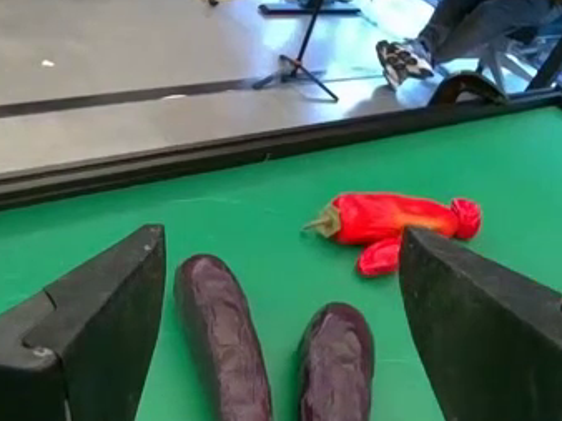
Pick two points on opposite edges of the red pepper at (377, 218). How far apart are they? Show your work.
Real span ~ 12.7 cm
Edge pixels: (318, 218), (479, 218)
Span in pixels = 479 - 318 = 161 px
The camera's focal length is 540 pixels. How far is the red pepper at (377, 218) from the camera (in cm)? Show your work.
Depth = focal length * real span / span in pixels = 540 * 12.7 / 161 = 42.6 cm
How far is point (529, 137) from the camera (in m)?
0.63
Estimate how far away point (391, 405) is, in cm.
31.3
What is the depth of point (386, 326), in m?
0.36
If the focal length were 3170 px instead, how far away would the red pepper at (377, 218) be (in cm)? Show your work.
Depth = focal length * real span / span in pixels = 3170 * 12.7 / 161 = 250.1 cm
